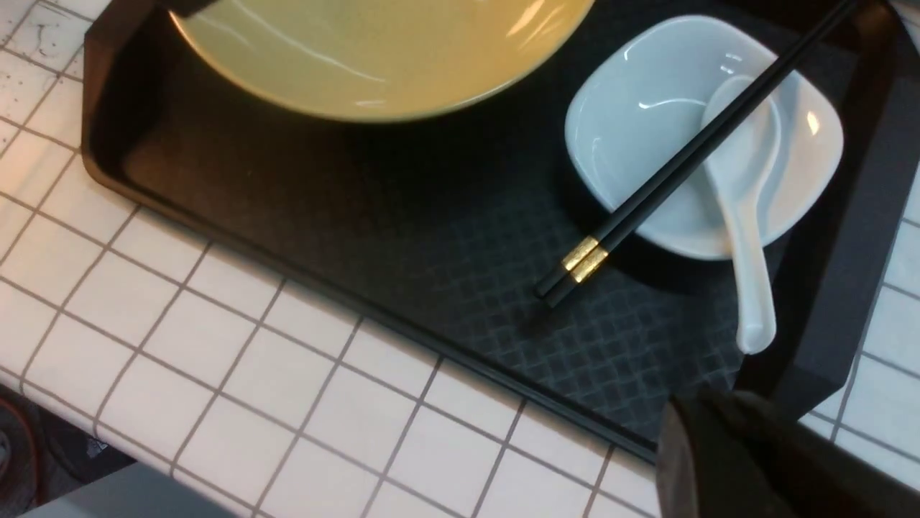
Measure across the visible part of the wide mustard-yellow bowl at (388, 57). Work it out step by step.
True span ≈ 16.3 cm
Edge pixels: (204, 61), (544, 61)
Span in pixels = 544 − 204 = 340 px
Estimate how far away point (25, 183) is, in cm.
38.1
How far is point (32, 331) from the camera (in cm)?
35.2
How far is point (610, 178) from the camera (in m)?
0.341
